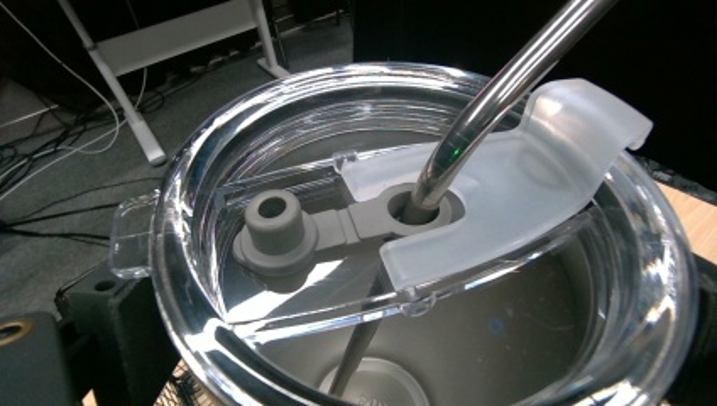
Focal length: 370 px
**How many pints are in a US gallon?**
There are 8 pints in a US gallon.

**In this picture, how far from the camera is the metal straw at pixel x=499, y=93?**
It's roughly 7cm from the lens.

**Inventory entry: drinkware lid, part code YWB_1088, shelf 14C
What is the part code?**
The part code is YWB_1088.

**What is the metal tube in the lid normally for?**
It is normally used for sipping a drink.

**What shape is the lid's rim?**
The lid's rim is round.

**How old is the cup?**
Can't tell from the photo.

